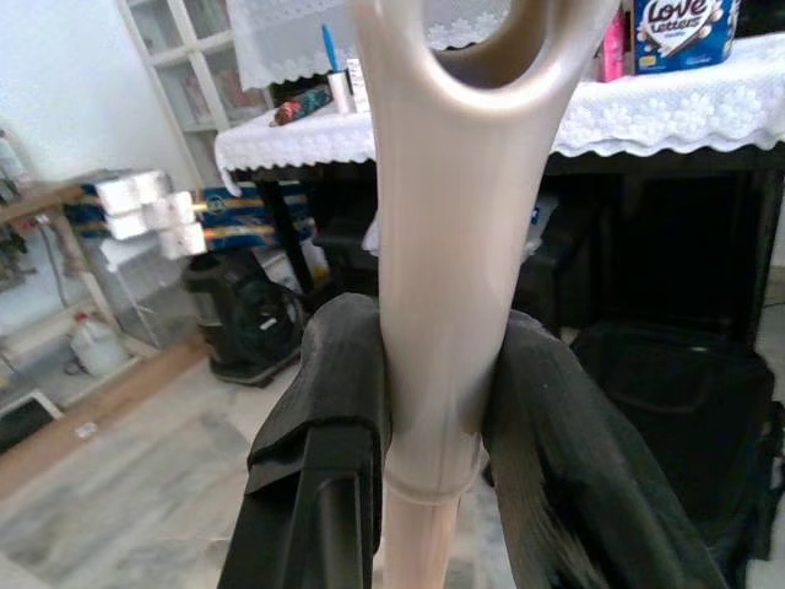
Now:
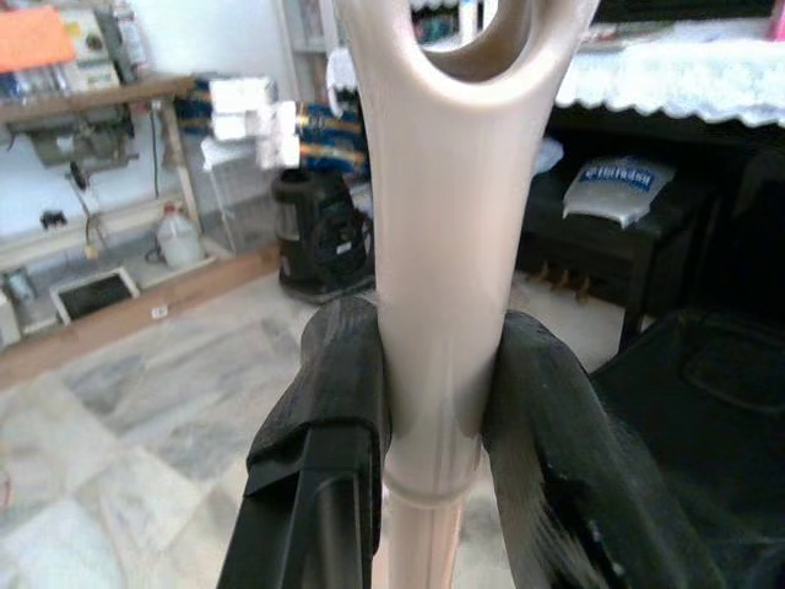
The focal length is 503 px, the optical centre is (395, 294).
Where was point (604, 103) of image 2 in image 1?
hidden
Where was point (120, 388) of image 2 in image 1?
[52, 528]
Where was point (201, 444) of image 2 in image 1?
[150, 572]
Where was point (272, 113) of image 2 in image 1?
[169, 205]
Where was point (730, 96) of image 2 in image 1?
[582, 133]
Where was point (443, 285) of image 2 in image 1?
moved
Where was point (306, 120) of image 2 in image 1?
[204, 206]
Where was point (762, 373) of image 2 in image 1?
[672, 374]
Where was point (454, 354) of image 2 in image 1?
moved
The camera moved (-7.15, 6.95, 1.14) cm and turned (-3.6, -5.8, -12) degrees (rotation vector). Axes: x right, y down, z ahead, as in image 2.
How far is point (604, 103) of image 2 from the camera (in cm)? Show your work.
Same point in image 1: hidden, so can't triangulate
Depth ≈ 97.3 cm
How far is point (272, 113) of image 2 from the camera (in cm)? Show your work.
Same point in image 1: (169, 205)
Lens distortion: small
With the camera's turn undone = (169, 205) rotated by (3.6, 5.8, 12) degrees = (250, 137)
Shift in y = 137 - 113 = 24 px
Pixels from centre = 137 - 294 = -157 px
Depth = (focal length · move down - pixels from centre · move ahead) / shift = (503 · 6.95 - (-157) · 1.14) / 24 = (3495.85 - (-178.98)) / 24 = 3674.83 / 24 = 153.1 cm
